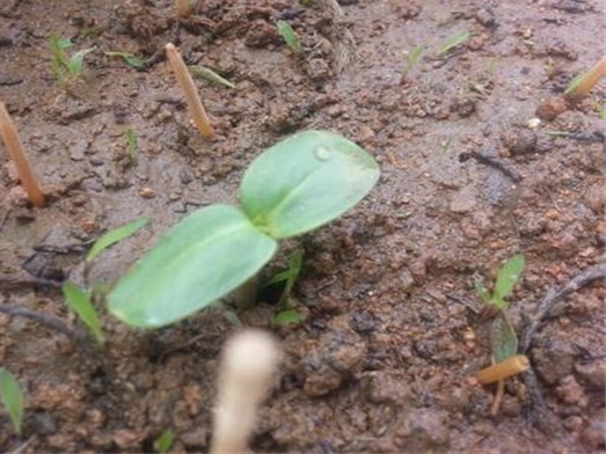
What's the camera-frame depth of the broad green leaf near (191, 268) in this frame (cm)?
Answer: Roughly 24.7 centimeters from the viewpoint.
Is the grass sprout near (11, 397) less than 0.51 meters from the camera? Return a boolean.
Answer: True
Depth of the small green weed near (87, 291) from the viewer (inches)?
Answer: Maybe 11.0 inches.
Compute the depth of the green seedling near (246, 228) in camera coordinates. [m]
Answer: Roughly 0.257 meters from the viewpoint.
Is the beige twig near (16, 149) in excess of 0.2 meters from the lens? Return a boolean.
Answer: True
